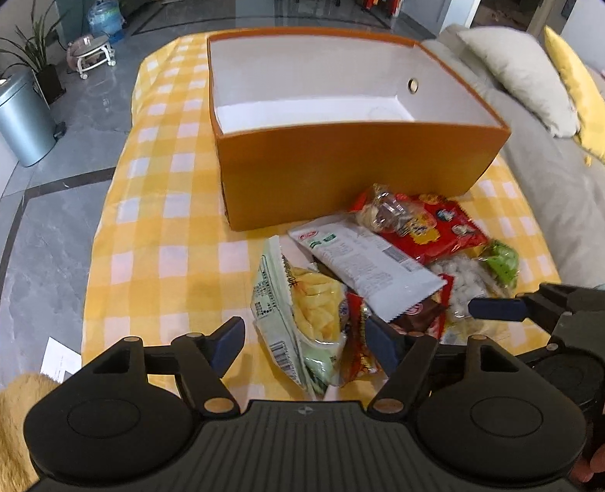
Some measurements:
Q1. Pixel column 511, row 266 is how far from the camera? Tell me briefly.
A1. 23.4 centimeters or so.

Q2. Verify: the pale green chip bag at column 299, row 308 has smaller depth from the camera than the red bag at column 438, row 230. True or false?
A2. true

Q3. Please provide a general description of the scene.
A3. Several packaged items are piled on a covered table beside an open, empty box with orange-brown outer sides and a white interior. Black gripper parts occupy the foreground, and a second black device is visible at the right. A grey sofa with cushions, a potted plant and a tiled floor can be seen in the surroundings.

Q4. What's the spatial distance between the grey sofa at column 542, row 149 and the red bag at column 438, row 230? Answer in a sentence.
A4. That's roughly 51.9 centimeters.

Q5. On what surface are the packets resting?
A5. A table with a yellow-and-white checked cloth.

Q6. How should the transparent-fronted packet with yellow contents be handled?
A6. It should be grasped gently so that the packaging and its contents are not crushed.

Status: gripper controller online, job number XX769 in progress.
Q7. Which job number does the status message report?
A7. The status message reports job number XX769.

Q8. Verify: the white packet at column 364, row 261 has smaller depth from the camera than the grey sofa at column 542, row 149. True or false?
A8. true

